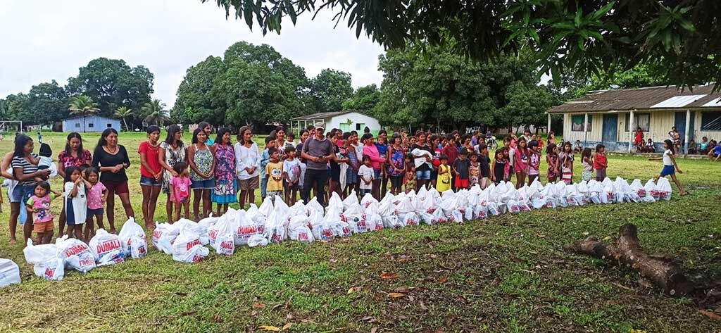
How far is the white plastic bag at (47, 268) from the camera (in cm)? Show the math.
Opposite edges: (33, 268), (64, 268)
Actual size: about 29.4 cm
Size in pixels = 64 - 33 = 31 px
Focal length: about 510 px
Distance from the camera = focal length * actual size / size in pixels = 510 * 29.4 / 31 = 483.7 cm
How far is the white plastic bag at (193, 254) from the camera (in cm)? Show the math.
Opposite edges: (173, 259), (208, 248)
Actual size: about 39.1 cm
Size in pixels = sqrt((208 - 173)^2 + (259 - 248)^2) = 37 px
Distance from the camera = focal length * actual size / size in pixels = 510 * 39.1 / 37 = 538.9 cm
